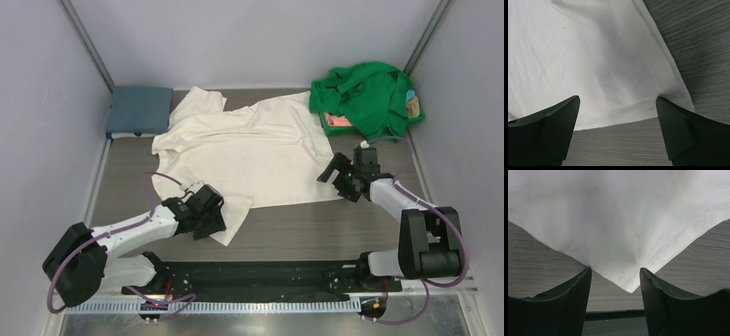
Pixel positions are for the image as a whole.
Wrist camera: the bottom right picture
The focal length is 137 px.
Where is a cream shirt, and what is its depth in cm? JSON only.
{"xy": [619, 222], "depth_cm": 12.8}
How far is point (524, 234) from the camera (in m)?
0.114
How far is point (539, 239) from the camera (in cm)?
12.0
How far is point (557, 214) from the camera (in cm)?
11.2
